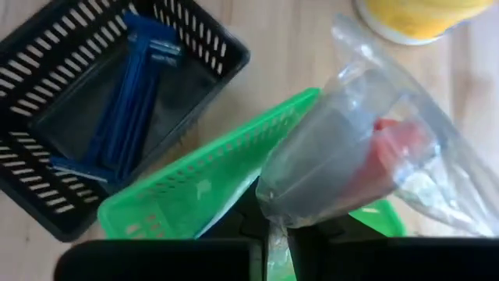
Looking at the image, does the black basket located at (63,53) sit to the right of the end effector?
No
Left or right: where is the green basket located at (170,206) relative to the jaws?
The green basket located at (170,206)? left.
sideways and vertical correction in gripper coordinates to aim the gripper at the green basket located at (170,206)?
Go 2.9 in to the left and 2.1 in down.
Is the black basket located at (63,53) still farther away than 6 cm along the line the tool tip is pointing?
Yes
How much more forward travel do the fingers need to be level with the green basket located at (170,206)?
Approximately 2.4 in.
